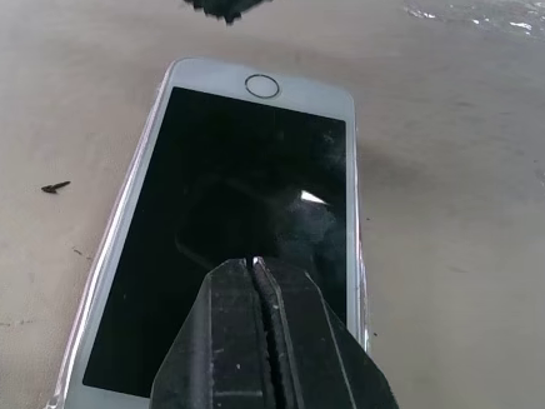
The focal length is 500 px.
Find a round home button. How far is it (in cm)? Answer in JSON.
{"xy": [263, 86], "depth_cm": 15.5}
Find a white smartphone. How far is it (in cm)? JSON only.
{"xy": [244, 168], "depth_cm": 14.0}
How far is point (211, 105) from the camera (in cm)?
14.9
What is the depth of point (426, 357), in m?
0.11
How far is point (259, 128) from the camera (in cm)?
14.8
